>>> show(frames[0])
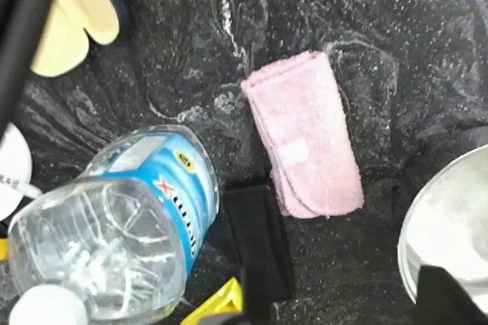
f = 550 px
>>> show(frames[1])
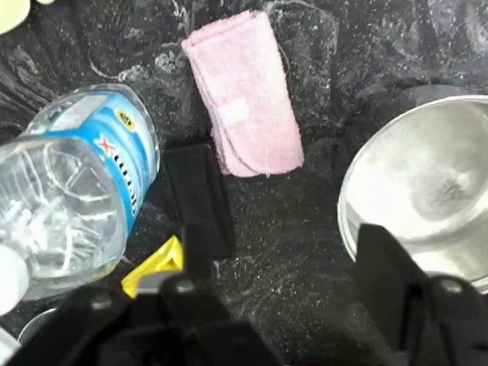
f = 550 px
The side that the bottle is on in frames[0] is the left.
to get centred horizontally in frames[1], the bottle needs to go right.
